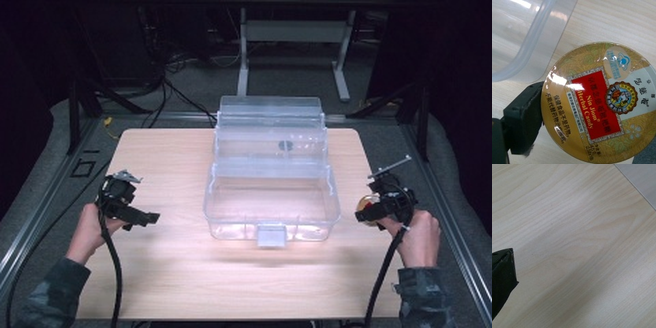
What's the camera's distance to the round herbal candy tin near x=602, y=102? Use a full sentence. The z-distance from the camera to the round herbal candy tin near x=602, y=102 is 7.7 centimetres.
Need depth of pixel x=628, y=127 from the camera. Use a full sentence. The depth of pixel x=628, y=127 is 7.6 centimetres.
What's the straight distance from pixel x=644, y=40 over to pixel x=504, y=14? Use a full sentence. The Euclidean distance from pixel x=644, y=40 to pixel x=504, y=14 measures 21.4 centimetres.
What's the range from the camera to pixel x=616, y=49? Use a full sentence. The camera sees pixel x=616, y=49 at a depth of 7.7 centimetres.
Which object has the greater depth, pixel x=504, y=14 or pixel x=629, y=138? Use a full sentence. Depth comparison of pixel x=504, y=14 and pixel x=629, y=138: the farther is pixel x=504, y=14.
